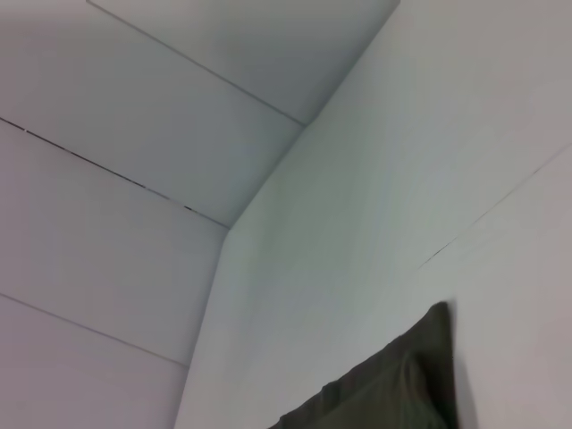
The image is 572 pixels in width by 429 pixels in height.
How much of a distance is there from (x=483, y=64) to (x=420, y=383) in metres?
0.326

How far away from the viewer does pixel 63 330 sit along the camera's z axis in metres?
1.015

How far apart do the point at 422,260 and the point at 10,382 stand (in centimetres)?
77.1

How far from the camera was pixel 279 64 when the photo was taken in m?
1.023

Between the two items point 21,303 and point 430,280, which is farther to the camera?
point 21,303

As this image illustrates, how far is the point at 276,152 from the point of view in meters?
1.167

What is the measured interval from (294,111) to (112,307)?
0.537m

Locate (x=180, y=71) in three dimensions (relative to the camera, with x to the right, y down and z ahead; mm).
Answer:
(-216, -280, 1055)

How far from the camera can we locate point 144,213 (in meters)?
1.259

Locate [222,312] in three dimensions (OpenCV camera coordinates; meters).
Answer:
(-0.135, 0.186, 1.048)

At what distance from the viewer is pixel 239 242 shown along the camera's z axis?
118.7cm

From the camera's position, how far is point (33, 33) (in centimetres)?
103.0

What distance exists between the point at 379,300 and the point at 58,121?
3.006ft

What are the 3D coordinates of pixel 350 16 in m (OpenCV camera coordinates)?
(0.102, -0.347, 0.947)

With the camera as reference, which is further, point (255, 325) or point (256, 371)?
point (255, 325)

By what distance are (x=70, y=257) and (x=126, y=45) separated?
435 mm

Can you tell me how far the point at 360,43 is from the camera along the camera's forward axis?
0.978 meters

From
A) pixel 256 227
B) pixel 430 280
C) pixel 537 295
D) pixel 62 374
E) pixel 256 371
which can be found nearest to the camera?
pixel 537 295

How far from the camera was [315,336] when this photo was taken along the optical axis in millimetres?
612

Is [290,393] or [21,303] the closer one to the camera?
[290,393]

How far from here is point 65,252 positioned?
1105mm

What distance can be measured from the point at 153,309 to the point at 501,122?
85.8 cm

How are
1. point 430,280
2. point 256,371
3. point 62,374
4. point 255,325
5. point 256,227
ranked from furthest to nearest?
point 256,227 > point 62,374 > point 255,325 > point 256,371 > point 430,280
